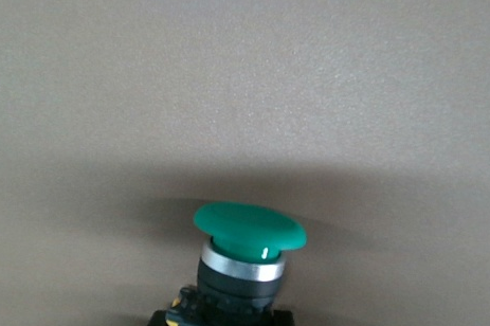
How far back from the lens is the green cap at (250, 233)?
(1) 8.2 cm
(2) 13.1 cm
2
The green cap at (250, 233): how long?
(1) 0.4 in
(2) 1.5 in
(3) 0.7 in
2
